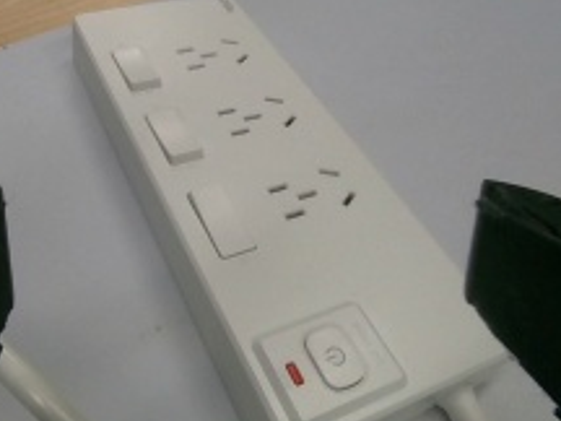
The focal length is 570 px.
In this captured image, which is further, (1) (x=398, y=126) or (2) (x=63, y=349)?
(1) (x=398, y=126)

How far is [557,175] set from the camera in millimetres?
290

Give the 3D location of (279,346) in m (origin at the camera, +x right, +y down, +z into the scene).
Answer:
(-0.001, 0.040, 0.171)

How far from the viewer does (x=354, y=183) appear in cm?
22.3

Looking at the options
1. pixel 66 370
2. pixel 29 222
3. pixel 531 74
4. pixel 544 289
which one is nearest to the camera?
pixel 544 289

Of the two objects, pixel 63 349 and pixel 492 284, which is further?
pixel 63 349

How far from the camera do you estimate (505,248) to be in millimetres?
92

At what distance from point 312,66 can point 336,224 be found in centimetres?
12.9

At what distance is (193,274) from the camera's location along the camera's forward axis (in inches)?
7.36

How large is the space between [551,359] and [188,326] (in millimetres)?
132

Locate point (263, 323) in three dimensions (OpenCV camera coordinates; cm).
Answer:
(-0.6, 3.4, 17.6)

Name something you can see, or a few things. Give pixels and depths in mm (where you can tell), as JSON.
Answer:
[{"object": "strip", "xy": [266, 211], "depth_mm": 204}, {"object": "round power button", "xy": [331, 357], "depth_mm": 173}, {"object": "cable", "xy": [53, 419]}]

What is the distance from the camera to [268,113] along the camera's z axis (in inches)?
9.36

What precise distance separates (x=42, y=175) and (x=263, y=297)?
11.0cm

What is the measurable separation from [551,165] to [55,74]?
24.4cm

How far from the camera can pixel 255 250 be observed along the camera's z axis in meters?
0.193

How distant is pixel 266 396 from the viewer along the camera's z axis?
0.534ft

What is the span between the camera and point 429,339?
0.616 feet
